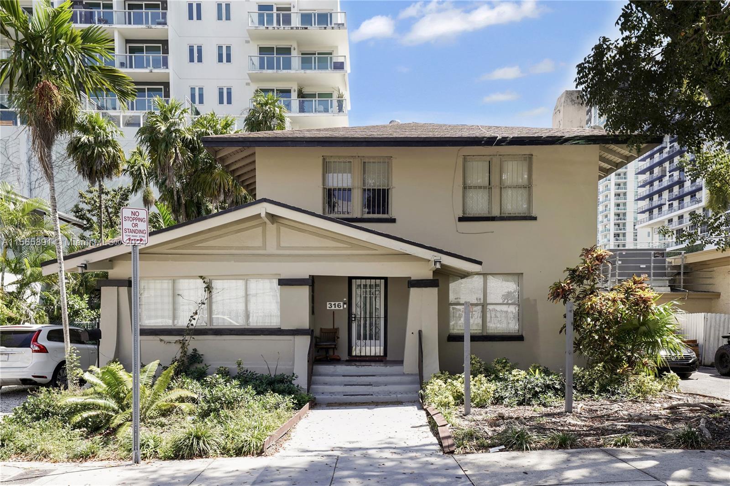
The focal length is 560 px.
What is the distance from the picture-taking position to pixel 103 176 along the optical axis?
1812 cm

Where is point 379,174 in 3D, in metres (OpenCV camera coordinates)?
(0.39, -1.78, 14.70)

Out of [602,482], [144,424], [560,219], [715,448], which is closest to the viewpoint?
[602,482]

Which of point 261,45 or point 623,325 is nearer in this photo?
point 623,325

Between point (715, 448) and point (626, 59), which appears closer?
point (715, 448)

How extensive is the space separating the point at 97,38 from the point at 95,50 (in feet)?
0.82

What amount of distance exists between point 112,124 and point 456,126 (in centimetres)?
1110

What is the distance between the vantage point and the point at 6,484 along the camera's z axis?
6.73 m

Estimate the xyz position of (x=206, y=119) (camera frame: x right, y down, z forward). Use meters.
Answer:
(-6.32, -4.95, 22.48)

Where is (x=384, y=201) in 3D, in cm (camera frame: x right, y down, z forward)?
(52, -109, 1469)

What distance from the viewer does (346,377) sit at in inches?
492

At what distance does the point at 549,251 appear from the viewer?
14.4m

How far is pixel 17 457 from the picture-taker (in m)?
7.94

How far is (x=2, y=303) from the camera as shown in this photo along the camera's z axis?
17.4m

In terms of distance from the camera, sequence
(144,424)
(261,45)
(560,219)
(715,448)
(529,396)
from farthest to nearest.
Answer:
(261,45) → (560,219) → (529,396) → (144,424) → (715,448)

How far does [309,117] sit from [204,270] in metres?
29.6

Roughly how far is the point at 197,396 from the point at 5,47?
29.8 meters

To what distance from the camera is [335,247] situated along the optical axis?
12.4 m

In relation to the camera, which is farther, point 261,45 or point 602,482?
point 261,45

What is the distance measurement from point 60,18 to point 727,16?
1135cm

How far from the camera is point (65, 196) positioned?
122 ft

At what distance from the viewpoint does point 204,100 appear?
44.6 meters

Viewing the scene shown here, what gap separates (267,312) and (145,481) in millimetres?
6234
